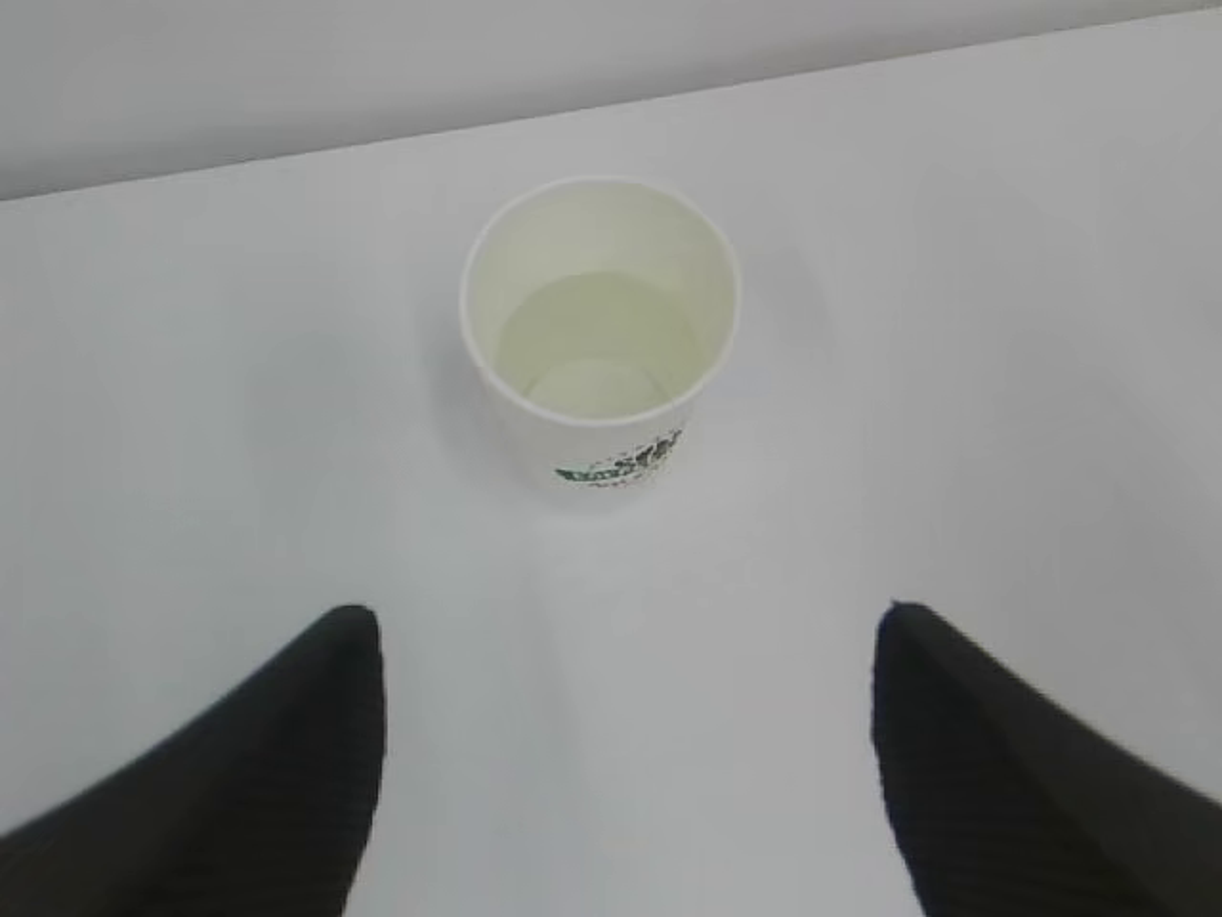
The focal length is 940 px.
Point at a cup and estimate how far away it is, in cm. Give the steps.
Position in the image: (600, 285)
Endpoints: (599, 178), (599, 490)
Span in the image = 490 - 178 = 312 px
Physical span ≈ 10.3 cm
Depth = focal length · physical span / span in the image = 940 · 10.3 / 312 = 31.0 cm
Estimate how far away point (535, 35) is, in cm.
44.1
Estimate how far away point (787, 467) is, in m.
0.384
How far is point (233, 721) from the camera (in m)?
0.088
